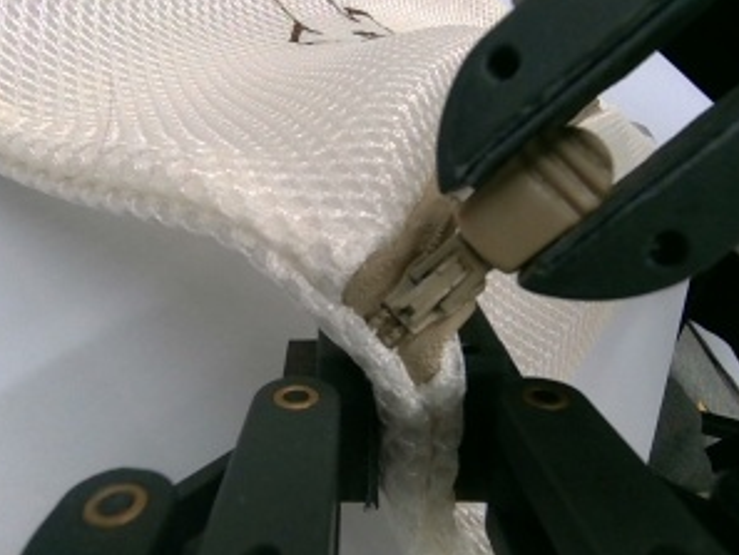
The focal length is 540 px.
Which is nearer in depth, the spot at pixel (53, 205) or the zipper slider @ (416, 302)?
Options: the spot at pixel (53, 205) | the zipper slider @ (416, 302)
the zipper slider @ (416, 302)
Estimate the distance from the camera to the spot at pixel (31, 377).
Options: 3.6 inches | 2.0 inches
3.6 inches
How much distance separates the camera from the spot at pixel (645, 362)?
Options: 16.6 inches | 7.8 inches
7.8 inches
Which is farther away in this picture, the spot at pixel (170, 347) or the spot at pixel (31, 491)?
Options: the spot at pixel (31, 491) | the spot at pixel (170, 347)
the spot at pixel (170, 347)
Who's farther from the camera here, the spot at pixel (80, 362) or the spot at pixel (140, 18)?
Options: the spot at pixel (80, 362) | the spot at pixel (140, 18)
the spot at pixel (140, 18)
Say how far the zipper slider @ (416, 302) is from the spot at pixel (31, 491).
Options: 4.1 inches | 2.7 inches | 1.8 inches | 1.2 inches
2.7 inches
